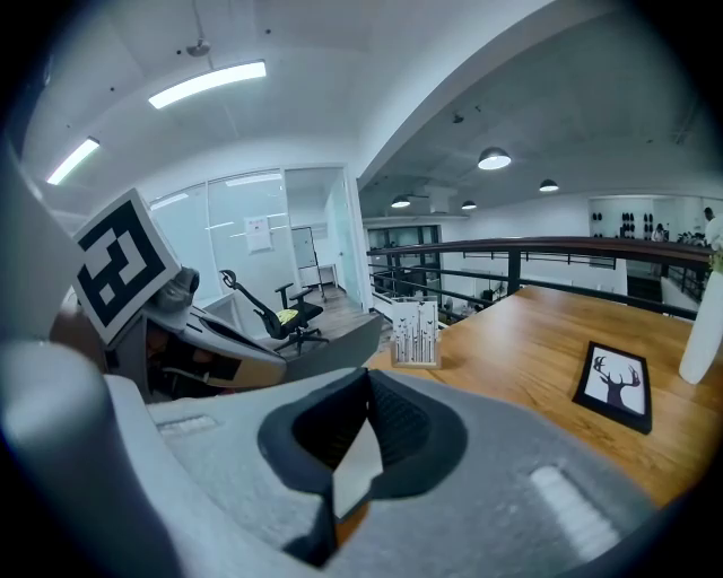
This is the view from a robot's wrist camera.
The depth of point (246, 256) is 2.08 m.
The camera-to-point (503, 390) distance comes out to 0.21 m.
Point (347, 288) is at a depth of 3.56 m.
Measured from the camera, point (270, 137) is 1.87 m away.
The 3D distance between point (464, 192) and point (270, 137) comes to 6.12 m.
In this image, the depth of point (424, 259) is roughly 7.15 m.
